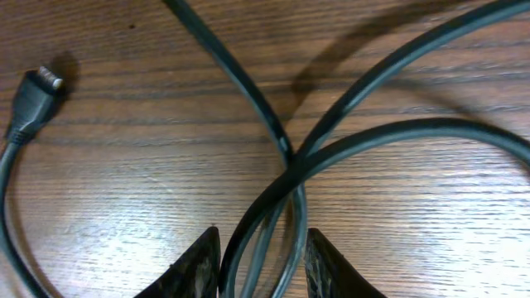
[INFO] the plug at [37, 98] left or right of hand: Left.
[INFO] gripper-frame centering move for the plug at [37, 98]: Left 0.101 m, up 0.042 m.
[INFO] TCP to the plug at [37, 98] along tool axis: 0.045 m.
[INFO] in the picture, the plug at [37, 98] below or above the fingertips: Above.
